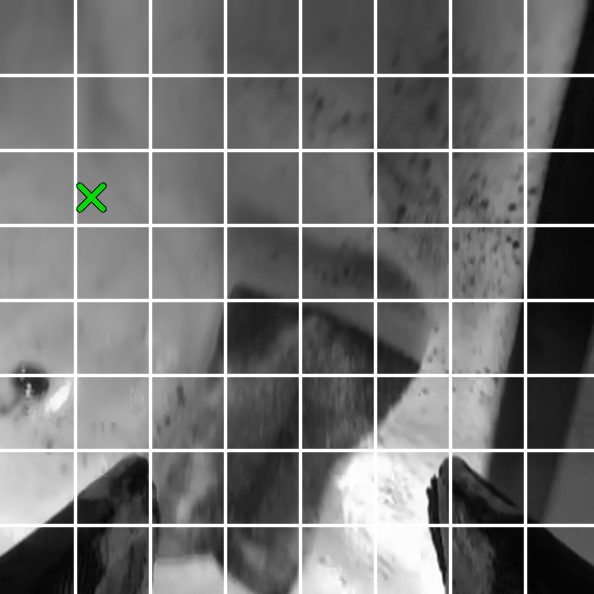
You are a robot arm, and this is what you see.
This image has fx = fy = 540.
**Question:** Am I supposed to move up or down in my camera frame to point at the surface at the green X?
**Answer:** Up

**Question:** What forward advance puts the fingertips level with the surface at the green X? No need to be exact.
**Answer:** Approx. 69 millimetres

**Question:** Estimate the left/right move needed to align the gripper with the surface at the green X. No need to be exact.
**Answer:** 53 millimetres to the left

